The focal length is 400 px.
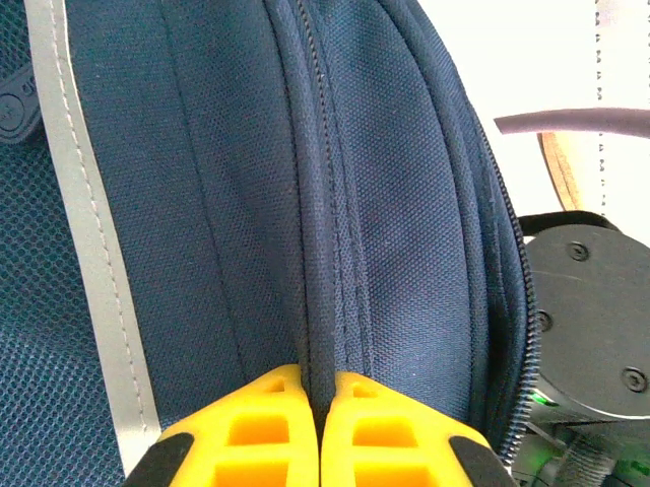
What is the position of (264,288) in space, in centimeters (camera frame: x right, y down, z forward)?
(-1.3, 1.0, 9.5)

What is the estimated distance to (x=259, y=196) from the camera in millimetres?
88

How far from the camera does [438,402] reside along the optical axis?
10.4cm

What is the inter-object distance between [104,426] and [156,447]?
0.061 metres

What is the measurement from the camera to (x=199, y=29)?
0.097m

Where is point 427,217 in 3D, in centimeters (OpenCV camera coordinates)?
(2.8, -0.7, 10.2)

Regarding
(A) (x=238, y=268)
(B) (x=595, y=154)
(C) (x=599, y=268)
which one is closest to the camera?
(A) (x=238, y=268)

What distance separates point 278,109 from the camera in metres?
0.083

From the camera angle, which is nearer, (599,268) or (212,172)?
(212,172)

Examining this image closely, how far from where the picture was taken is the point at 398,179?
10.2cm

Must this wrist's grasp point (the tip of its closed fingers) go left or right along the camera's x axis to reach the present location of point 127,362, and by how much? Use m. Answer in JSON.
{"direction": "left", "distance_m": 0.049}

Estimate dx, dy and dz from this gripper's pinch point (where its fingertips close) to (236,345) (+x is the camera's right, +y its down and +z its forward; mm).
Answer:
(-21, -10, 5)

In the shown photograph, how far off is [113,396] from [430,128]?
10.4cm

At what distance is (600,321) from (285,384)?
97 mm

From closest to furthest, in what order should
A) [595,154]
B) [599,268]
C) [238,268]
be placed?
[238,268], [599,268], [595,154]

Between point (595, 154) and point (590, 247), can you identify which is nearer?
point (590, 247)

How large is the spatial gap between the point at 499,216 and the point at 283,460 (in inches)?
3.29

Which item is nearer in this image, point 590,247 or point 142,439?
point 142,439

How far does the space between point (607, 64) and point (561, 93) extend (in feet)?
0.543

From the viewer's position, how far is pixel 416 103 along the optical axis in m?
0.103

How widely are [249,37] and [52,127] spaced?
5.5 cm

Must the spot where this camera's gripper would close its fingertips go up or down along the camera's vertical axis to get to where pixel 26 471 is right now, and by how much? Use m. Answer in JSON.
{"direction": "down", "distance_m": 0.028}

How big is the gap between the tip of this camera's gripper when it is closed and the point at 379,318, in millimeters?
22

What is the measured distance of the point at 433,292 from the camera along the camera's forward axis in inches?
3.96

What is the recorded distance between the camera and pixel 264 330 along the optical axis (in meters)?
0.096

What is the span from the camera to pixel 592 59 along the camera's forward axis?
0.591 metres

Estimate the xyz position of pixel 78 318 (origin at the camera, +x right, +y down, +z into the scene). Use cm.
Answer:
(-6.7, 2.0, 11.0)
